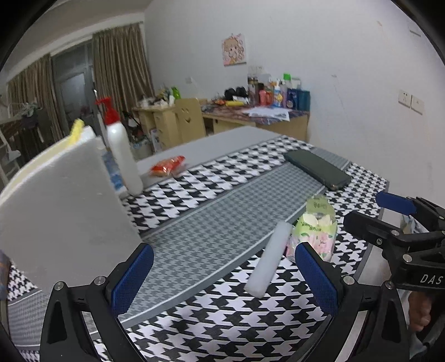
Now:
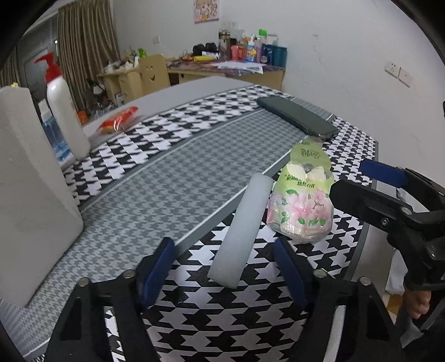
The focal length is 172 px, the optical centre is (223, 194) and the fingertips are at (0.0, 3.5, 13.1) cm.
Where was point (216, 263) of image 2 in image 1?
[250, 281]
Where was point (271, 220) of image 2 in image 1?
[289, 254]
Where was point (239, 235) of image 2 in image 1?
[267, 263]
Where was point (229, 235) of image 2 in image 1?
[260, 263]
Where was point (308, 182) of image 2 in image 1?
[317, 227]
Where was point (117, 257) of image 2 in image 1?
[175, 274]
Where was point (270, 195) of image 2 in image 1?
[290, 237]
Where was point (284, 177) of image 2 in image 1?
[300, 223]
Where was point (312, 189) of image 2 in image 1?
[319, 232]
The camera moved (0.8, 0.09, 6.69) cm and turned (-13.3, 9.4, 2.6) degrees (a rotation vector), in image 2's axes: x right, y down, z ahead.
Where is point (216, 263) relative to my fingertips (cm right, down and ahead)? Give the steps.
Same point in image 1: (250, 281)
Lens distortion: too large to triangulate
Estimated depth: about 11.3 cm
Right of the camera: about -0.5 cm
Down from the camera: about 4.8 cm
Offset = (right, down, depth) - fingertips = (-0.5, 4.8, 11.3) - (0.0, 3.5, 13.1) = (-0.5, 1.3, -1.8) cm
Would the fingertips close on that exact spot? yes
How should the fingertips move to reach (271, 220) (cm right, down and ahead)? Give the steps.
Same point in image 1: (289, 254)
Lens distortion: too large to triangulate
Estimated depth: about 13.7 cm
Right of the camera: about 4.0 cm
Down from the camera: about 2.2 cm
Offset = (right, down, depth) - fingertips = (4.0, 2.2, 13.7) - (0.0, 3.5, 13.1) = (4.0, -1.3, 0.6) cm
Would the fingertips close on that exact spot? maybe
